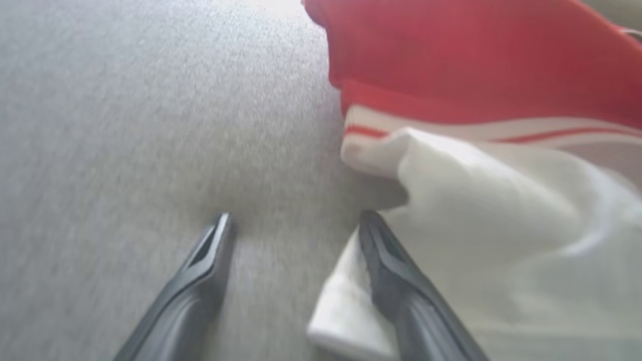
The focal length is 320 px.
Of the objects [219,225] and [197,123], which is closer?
[219,225]

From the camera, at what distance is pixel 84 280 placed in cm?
8.3

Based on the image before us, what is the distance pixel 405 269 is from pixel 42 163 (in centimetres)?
12.0

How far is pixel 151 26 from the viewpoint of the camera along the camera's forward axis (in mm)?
146

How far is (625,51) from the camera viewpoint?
0.317ft

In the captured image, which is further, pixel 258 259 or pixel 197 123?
pixel 197 123

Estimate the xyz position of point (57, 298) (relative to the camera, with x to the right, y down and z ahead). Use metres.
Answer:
(-0.071, 0.032, 0.079)

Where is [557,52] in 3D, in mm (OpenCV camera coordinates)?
(74, -40, 101)

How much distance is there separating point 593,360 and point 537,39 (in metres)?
0.091

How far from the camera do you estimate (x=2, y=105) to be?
0.109 metres

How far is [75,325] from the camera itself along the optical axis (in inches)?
3.03

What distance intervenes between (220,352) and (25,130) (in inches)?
4.21

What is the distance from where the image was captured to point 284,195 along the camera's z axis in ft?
0.347

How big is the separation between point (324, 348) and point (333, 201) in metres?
0.044

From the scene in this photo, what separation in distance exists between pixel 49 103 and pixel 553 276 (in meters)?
0.176

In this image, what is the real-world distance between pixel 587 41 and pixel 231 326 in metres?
0.134

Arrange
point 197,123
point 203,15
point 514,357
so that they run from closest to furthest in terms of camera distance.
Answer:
point 514,357 → point 197,123 → point 203,15

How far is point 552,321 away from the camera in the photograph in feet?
0.268

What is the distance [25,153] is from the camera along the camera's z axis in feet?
0.328

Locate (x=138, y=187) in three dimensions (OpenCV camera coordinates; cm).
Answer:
(-6.0, 0.2, 9.9)

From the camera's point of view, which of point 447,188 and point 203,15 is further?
point 203,15

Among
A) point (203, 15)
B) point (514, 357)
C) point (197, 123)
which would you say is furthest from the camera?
point (203, 15)

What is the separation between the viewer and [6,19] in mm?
138
